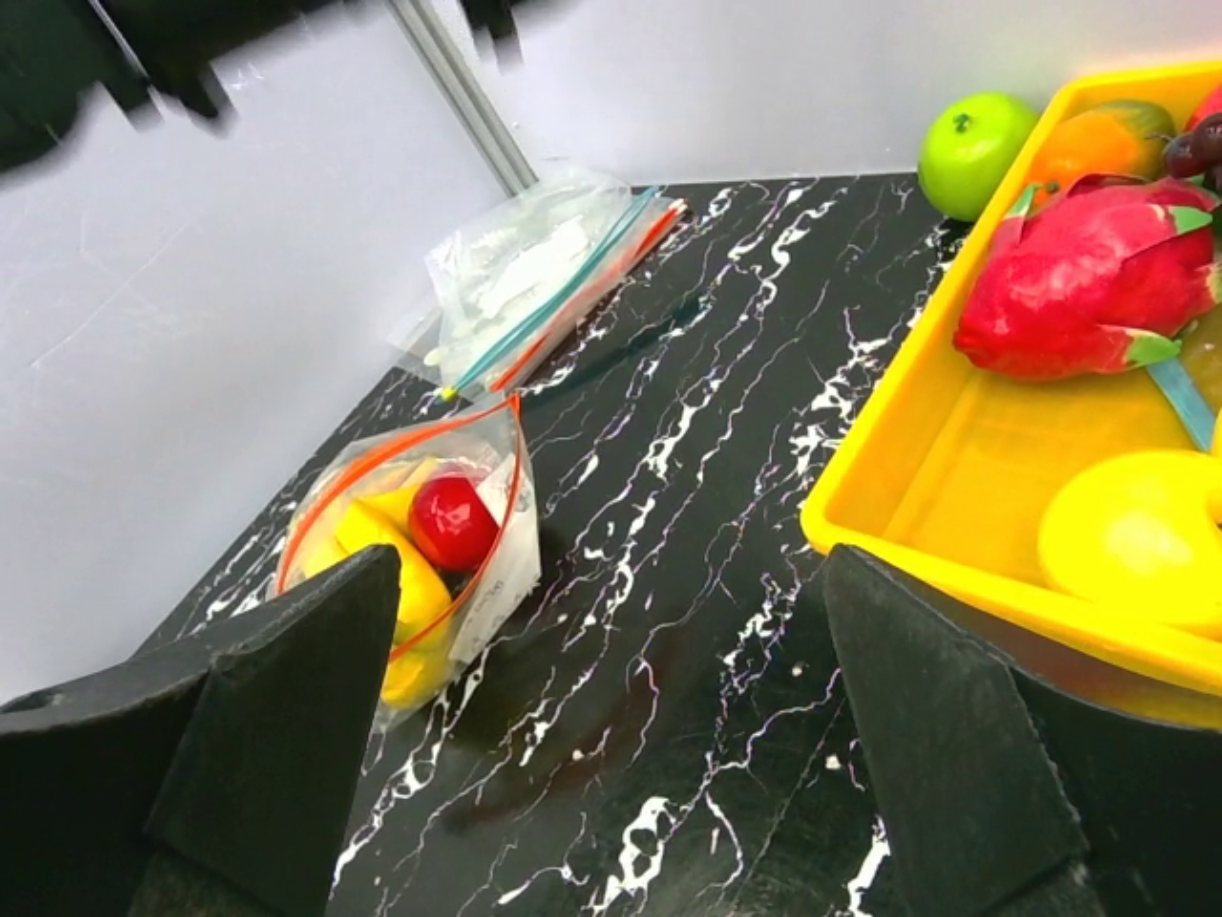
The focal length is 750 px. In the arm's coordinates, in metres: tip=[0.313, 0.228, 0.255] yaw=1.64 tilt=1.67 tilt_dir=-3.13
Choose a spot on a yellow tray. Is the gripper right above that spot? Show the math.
Yellow tray: pixel (957, 453)
Going straight down, the gripper lands at: (881, 903)
Error right in the image ≈ 0.097 m
Error up in the image ≈ 0.206 m
Image right, in the arm's axes = (cos(yaw), sin(yaw)) = (cos(1.64), sin(1.64)) = (-0.069, 0.998)
Image up, in the arm's axes = (-sin(yaw), cos(yaw)) = (-0.998, -0.069)
Move = error right × image right + error up × image up = 0.097 × (-0.069, 0.998) + 0.206 × (-0.998, -0.069) = (-0.212, 0.083) m
Target = tip + move = (0.313, 0.228) + (-0.212, 0.083) = (0.101, 0.311) m
Distance to move = √((-0.212)² + 0.083²) = 0.228 m
Lined up (within 0.02 m)? 0.228 ≥ 0.02, so no
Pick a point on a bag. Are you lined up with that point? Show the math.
Bag: pixel (396, 488)
Going straight down, the gripper lands at: (881, 903)
Error right in the image ≈ -0.250 m
Error up in the image ≈ 0.277 m
Image right, in the arm's axes = (cos(yaw), sin(yaw)) = (cos(1.64), sin(1.64)) = (-0.069, 0.998)
Image up, in the arm's axes = (-sin(yaw), cos(yaw)) = (-0.998, -0.069)
Move = error right × image right + error up × image up = -0.250 × (-0.069, 0.998) + 0.277 × (-0.998, -0.069) = (-0.259, -0.269) m
Target = tip + move = (0.313, 0.228) + (-0.259, -0.269) = (0.054, -0.041) m
Distance to move = √((-0.259)² + (-0.269)²) = 0.373 m
Lined up (within 0.02 m)? 0.373 ≥ 0.02, so no
